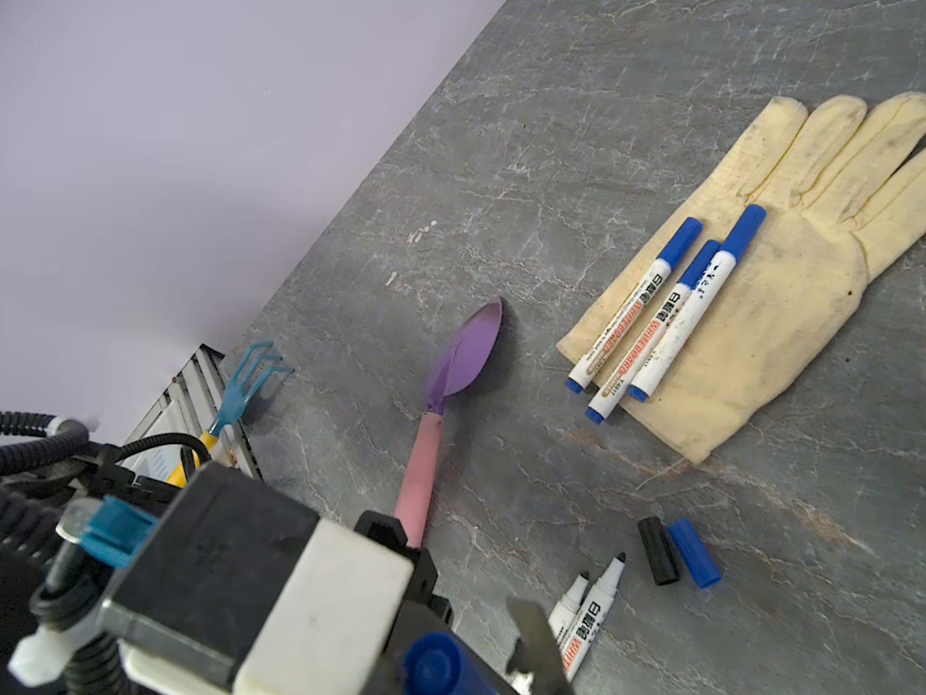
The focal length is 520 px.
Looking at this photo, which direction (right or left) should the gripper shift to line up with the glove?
Right
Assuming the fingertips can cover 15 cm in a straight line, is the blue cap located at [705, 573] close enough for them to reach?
No
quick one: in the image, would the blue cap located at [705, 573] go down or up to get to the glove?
Up
